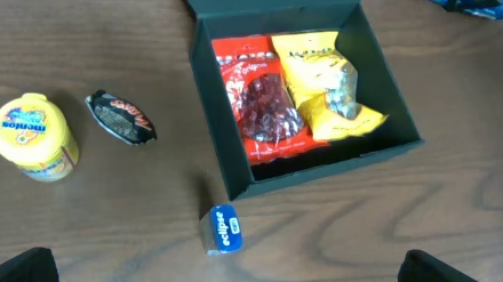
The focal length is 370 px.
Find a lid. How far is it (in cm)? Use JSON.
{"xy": [30, 130], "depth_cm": 29.3}
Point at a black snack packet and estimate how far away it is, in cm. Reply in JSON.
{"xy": [119, 115], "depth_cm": 39.0}
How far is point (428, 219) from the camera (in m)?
0.44
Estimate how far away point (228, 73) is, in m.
0.42
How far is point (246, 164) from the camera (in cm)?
33.3
